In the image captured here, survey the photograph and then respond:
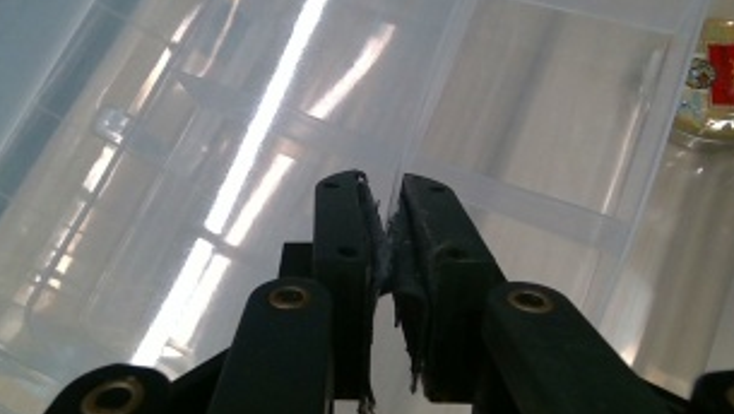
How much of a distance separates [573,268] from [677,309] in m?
0.052

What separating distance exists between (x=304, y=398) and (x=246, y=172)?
23.8 centimetres

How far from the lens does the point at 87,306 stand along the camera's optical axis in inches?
10.69

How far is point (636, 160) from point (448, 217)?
24.8 cm

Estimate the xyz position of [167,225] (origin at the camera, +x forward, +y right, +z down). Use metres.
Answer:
(0.279, -0.109, 0.010)

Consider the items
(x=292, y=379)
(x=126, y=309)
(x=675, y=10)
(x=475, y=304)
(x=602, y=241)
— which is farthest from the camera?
(x=675, y=10)

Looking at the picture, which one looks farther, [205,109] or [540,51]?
[540,51]

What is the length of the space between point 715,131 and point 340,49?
0.669 ft

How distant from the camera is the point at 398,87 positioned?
29.5 cm

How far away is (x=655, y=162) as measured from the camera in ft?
0.972

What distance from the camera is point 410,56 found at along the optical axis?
30.0 cm

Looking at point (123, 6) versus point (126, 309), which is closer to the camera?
point (126, 309)

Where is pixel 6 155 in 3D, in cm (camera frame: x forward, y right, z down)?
(30.6, -22.2, -3.2)

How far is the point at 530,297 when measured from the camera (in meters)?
0.076

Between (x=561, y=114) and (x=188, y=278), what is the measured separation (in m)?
0.234

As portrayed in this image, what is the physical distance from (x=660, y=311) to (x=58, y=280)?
320mm

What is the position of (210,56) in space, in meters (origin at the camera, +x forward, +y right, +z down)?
(0.305, -0.094, -0.090)

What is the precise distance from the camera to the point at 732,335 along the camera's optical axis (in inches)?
10.53

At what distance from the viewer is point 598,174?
11.92 inches

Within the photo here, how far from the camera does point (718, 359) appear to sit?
0.265 meters

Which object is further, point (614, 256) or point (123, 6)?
point (123, 6)

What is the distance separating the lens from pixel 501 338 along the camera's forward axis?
0.228 feet

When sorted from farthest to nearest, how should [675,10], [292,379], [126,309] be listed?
[675,10], [126,309], [292,379]
